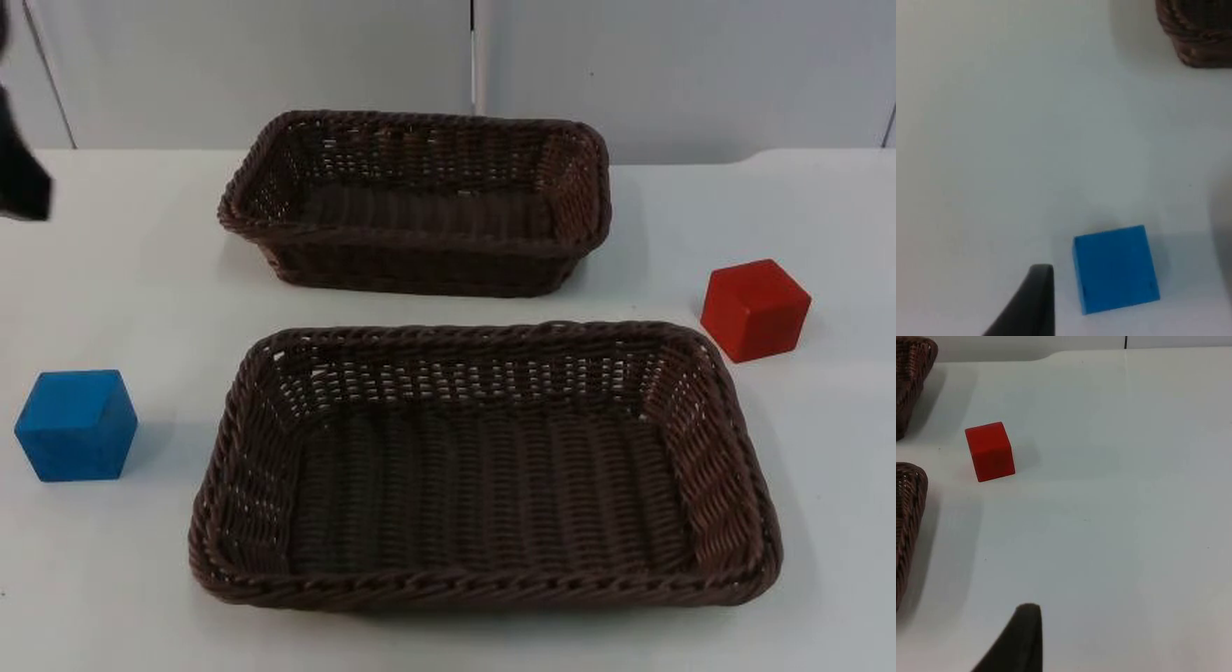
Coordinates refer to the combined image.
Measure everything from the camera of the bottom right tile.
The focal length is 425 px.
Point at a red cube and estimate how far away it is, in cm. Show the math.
Position in the image: (989, 451)
Edge pixels: (984, 425), (997, 477)
Size in the image = √((997 - 984)² + (477 - 425)²) = 54 px
Physical size ≈ 6.8 cm
Distance from the camera = focal length × physical size / size in the image = 425 × 6.8 / 54 = 53.5 cm
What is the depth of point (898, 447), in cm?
59.1
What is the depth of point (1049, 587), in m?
0.44
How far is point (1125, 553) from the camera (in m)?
0.47
